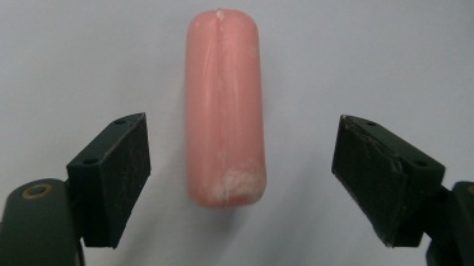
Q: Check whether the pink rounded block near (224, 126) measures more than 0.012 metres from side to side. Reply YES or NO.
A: YES.
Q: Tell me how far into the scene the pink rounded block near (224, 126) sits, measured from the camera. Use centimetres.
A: 10.0 centimetres.
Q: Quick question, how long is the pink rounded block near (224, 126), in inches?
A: 3.1 inches.
